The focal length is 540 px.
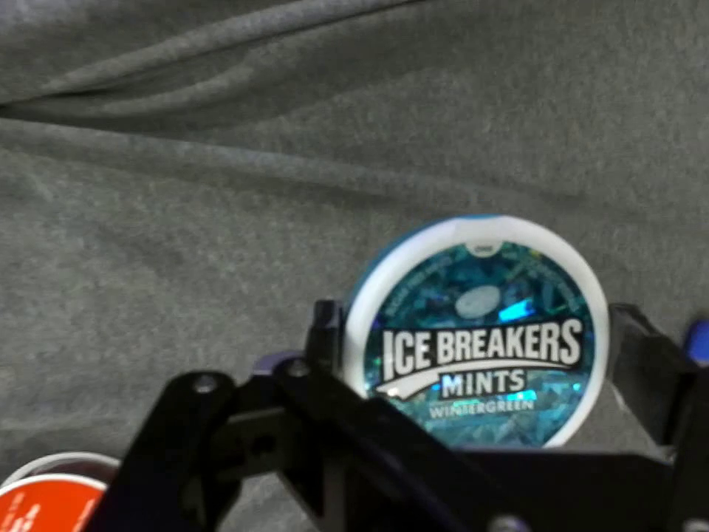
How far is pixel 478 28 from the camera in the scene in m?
0.277

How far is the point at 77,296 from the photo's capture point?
294mm

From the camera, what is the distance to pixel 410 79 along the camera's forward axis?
0.922 feet

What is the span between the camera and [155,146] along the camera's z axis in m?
0.275

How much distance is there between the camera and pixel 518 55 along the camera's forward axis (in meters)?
0.283

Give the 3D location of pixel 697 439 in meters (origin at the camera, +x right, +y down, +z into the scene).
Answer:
(0.058, 0.029, 0.088)

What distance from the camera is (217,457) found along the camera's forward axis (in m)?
0.102

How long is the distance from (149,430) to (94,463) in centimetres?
24.7

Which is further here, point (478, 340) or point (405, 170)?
point (405, 170)

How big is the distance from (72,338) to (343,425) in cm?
25.3

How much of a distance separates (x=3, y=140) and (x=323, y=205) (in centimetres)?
15.8

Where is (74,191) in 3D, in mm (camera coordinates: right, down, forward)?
(-142, -38, 283)

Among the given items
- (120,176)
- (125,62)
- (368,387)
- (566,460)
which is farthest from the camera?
(120,176)

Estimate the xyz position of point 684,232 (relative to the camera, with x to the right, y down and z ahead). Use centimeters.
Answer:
(19.1, -1.9, 30.6)

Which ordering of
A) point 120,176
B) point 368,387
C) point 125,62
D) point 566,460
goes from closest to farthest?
point 566,460 < point 368,387 < point 125,62 < point 120,176

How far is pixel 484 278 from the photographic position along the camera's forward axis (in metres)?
0.148

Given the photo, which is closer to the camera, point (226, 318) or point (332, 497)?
point (332, 497)

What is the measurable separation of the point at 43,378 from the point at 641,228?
0.342 m

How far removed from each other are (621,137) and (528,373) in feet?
0.659

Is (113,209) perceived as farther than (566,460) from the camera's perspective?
Yes

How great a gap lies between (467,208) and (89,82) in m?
0.196

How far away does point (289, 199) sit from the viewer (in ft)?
0.953

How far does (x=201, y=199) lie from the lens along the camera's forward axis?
0.288 metres
